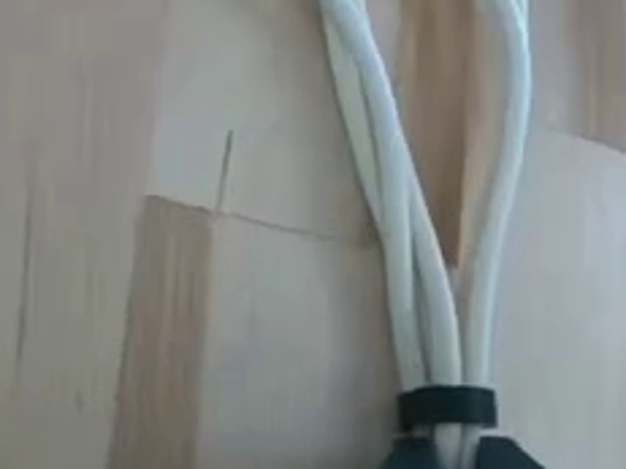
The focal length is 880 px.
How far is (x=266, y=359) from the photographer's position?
0.320 feet

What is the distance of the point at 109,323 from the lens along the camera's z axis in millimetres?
91

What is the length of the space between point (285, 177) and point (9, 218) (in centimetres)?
3.1

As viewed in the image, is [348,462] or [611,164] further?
[611,164]

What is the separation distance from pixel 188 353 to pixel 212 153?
2.3 cm

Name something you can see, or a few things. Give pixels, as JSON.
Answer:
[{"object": "black tie", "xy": [448, 405]}]

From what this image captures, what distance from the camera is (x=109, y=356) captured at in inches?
3.57

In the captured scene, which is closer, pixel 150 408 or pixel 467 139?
pixel 150 408

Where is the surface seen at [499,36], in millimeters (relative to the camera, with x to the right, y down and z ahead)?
(26, -27, 124)

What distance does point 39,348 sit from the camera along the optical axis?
88 millimetres

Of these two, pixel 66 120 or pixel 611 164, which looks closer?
pixel 66 120

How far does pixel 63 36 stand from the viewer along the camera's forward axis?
3.84 inches

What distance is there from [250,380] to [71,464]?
0.02 meters

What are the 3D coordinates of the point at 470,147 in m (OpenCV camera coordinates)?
(0.021, -0.011, 0.117)

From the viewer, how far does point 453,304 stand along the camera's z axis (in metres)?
0.11

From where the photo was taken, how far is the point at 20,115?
0.09 metres

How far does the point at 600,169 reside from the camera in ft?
0.41
